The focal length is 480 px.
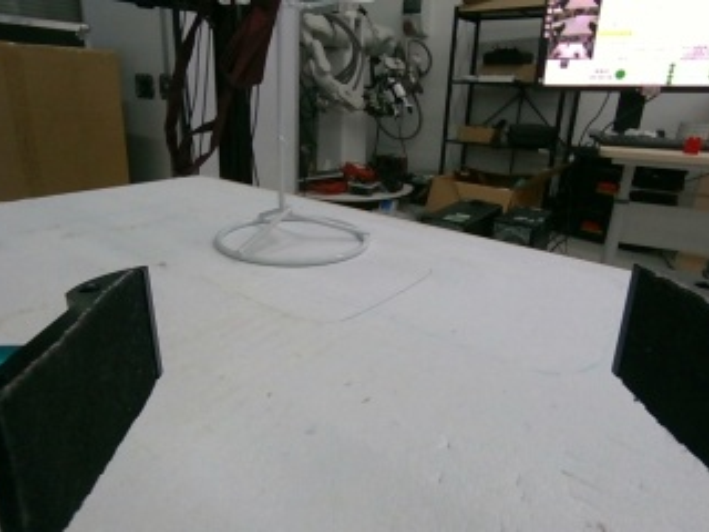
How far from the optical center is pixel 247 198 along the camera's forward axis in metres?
0.599

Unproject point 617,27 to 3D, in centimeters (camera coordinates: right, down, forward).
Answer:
(79.1, -71.9, 147.7)

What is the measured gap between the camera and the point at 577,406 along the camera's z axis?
223 mm

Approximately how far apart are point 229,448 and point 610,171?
2.736m

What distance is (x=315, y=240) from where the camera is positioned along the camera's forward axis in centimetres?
44.4

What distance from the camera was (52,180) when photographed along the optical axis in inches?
62.31

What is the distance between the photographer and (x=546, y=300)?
1.104ft

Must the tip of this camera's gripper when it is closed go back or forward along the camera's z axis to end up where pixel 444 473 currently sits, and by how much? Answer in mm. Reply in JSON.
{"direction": "forward", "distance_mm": 68}

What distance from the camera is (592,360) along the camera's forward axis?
0.263 meters

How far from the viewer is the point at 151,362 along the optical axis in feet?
0.301

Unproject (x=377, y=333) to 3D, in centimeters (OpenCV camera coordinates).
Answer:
(1.3, 3.9, 28.1)

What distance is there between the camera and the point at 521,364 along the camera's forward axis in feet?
0.842

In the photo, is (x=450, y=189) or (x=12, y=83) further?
(x=450, y=189)

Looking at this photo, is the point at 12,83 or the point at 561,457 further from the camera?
the point at 12,83

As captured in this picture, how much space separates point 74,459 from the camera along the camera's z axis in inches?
2.54

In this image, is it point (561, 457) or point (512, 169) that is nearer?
point (561, 457)

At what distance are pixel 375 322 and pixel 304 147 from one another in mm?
2859

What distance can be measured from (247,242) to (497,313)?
0.214 m

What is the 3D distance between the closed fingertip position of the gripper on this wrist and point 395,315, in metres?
0.195

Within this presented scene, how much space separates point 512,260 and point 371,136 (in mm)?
3164

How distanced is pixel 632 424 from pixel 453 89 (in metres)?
3.323

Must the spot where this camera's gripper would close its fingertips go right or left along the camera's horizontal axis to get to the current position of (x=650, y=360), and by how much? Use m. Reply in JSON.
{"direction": "right", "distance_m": 0.046}

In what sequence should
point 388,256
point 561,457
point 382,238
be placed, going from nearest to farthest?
point 561,457
point 388,256
point 382,238

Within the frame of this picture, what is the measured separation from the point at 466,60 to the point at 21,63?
259.2cm

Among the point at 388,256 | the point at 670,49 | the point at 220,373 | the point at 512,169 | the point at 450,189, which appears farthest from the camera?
the point at 512,169

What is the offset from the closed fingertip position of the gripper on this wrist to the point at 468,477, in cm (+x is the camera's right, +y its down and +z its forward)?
(3.8, 7.0, 6.7)

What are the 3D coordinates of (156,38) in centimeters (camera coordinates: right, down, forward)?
(-83.5, -95.6, 197.9)
